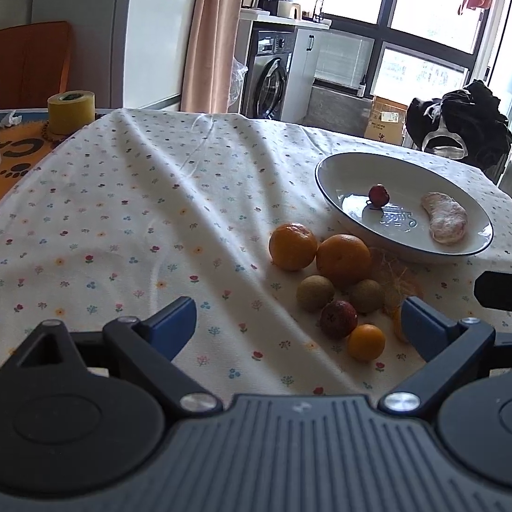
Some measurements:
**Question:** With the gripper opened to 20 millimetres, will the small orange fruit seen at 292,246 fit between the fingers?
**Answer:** no

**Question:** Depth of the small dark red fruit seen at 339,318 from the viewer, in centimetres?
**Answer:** 22.7 centimetres or so.

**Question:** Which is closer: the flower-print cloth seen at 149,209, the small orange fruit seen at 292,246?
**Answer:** The closer one is the small orange fruit.

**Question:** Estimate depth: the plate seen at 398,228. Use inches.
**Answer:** Its depth is about 14.5 inches.

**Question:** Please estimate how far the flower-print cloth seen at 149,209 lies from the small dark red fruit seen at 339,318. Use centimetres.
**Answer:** It comes to 20.8 centimetres.

